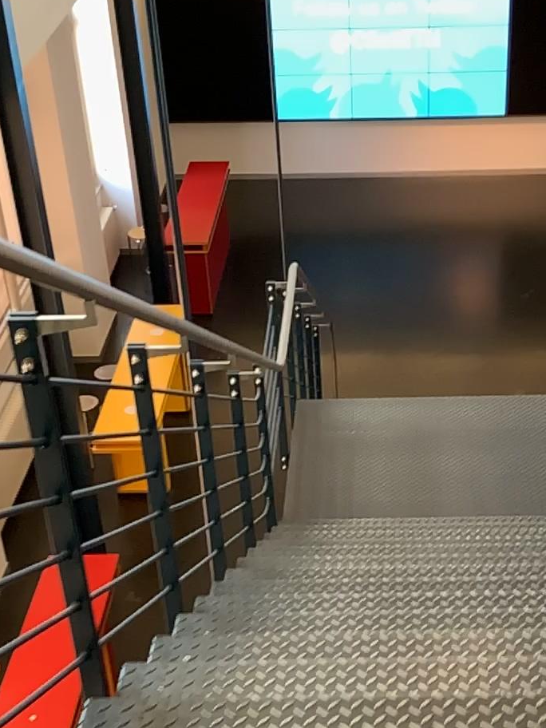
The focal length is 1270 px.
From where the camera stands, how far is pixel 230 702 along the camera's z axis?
2.32 m

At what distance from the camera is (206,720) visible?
2170 mm

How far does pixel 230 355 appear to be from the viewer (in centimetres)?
384

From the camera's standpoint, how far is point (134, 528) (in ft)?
10.9

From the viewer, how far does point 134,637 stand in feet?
10.3

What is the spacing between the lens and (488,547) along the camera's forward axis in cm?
471

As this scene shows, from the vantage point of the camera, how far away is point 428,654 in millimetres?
2811

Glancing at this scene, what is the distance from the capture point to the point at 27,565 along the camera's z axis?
2.46 metres
